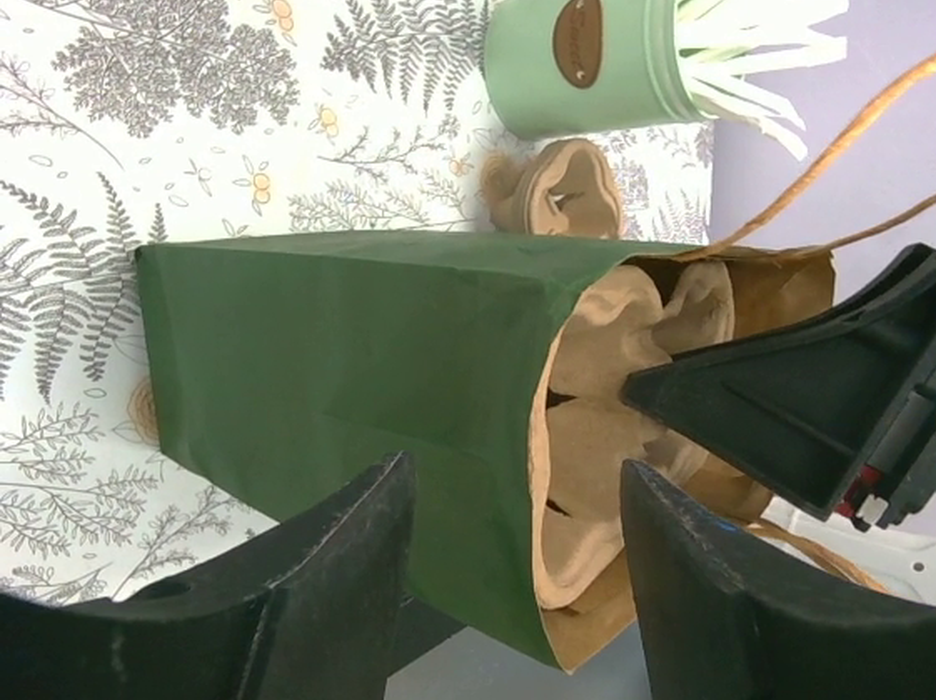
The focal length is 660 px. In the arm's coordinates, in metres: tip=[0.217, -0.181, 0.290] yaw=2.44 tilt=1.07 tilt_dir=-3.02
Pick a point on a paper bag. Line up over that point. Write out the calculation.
Paper bag: at (312, 354)
Going straight down, the gripper lands at: (87, 362)
Error right in the picture ≈ 0.014 m
Error up in the picture ≈ 0.016 m
Picture right, in the arm's axes = (cos(yaw), sin(yaw)) = (cos(2.44), sin(2.44)) = (-0.764, 0.645)
Picture up, in the arm's axes = (-sin(yaw), cos(yaw)) = (-0.645, -0.764)
Move = error right × picture right + error up × picture up = 0.014 × (-0.764, 0.645) + 0.016 × (-0.645, -0.764) = (-0.021, -0.003) m
Target = tip + move = (0.217, -0.181) + (-0.021, -0.003) = (0.196, -0.184) m
Distance to move = √((-0.021)² + (-0.003)²) = 0.021 m
Lined up already (within 0.02 m)? 0.021 ≥ 0.02, so no
